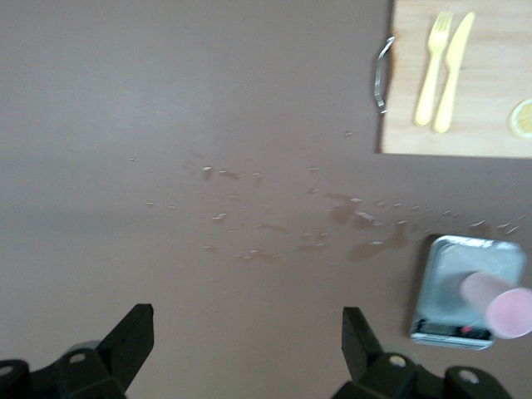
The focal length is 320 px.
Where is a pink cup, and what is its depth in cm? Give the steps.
Pixel: (503, 302)
Endpoints: (488, 327), (506, 282)
Apparent size = sqrt((506 - 488)^2 + (327 - 282)^2) = 48 px
Real size: about 7.1 cm
Depth = focal length * real size / apparent size = 320 * 7.1 / 48 = 47.3 cm
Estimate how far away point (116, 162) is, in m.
0.535
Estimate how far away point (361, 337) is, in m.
0.121
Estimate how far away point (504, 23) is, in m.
0.473
